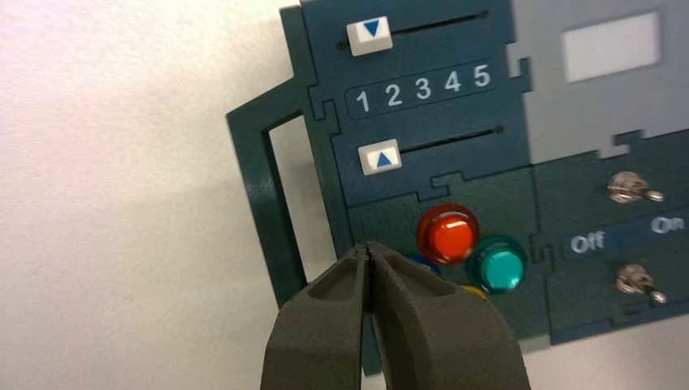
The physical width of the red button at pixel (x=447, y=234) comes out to three centimetres.
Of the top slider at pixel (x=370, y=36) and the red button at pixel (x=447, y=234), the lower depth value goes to the top slider.
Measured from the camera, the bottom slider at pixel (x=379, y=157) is seventeen centimetres away.
